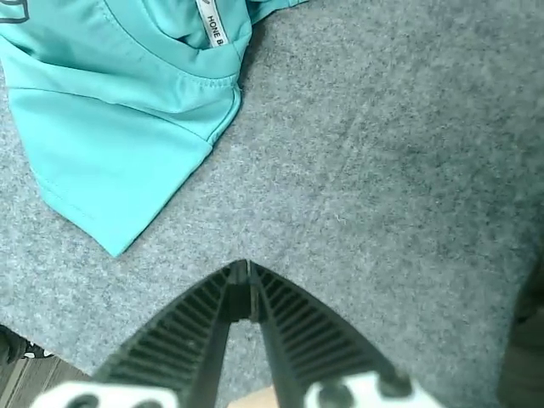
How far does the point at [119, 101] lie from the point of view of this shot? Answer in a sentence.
The point at [119, 101] sits about 24.1 cm away.
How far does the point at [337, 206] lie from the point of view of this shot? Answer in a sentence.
The point at [337, 206] sits about 24.7 cm away.
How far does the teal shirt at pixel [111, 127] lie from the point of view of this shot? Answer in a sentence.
The teal shirt at pixel [111, 127] sits about 25.2 cm away.
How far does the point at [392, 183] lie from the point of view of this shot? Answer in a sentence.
The point at [392, 183] sits about 24.1 cm away.
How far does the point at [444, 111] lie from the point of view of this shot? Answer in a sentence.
The point at [444, 111] sits about 23.4 cm away.
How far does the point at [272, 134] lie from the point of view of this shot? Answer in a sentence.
The point at [272, 134] sits about 24.8 cm away.
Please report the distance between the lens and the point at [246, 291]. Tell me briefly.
12.1 cm, roughly.
